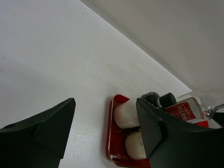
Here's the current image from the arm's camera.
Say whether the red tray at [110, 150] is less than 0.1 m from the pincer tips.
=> no
